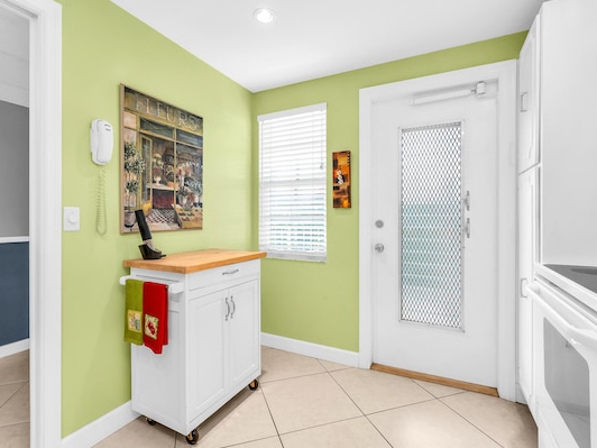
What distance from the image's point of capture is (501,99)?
83.5 inches

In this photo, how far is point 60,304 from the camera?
151 centimetres

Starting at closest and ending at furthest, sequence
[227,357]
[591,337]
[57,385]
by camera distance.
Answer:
[591,337] < [57,385] < [227,357]

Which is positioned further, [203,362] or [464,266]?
[464,266]

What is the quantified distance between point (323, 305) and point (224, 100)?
1.98m

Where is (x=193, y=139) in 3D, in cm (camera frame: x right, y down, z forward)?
(-79, -64, 232)

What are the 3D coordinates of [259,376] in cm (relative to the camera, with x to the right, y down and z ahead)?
(-30, 116, 239)

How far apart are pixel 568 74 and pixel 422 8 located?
86 centimetres

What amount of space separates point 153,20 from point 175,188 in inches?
41.7

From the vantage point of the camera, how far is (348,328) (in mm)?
2627

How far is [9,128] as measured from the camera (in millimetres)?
2825

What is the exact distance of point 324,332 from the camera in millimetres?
2730

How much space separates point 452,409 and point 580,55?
2057 mm

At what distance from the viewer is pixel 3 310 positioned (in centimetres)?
274

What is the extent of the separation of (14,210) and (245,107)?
238 centimetres

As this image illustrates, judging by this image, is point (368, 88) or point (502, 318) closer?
point (502, 318)

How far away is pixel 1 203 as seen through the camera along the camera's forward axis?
9.09 ft

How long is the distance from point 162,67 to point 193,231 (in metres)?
1.16

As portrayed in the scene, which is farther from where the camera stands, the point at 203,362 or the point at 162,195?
the point at 162,195

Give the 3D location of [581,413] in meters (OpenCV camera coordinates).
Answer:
(0.94, 0.63, 1.07)

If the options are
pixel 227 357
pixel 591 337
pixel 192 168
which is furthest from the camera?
pixel 192 168

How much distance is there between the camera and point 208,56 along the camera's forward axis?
7.77 feet

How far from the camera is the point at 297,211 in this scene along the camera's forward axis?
2869 millimetres
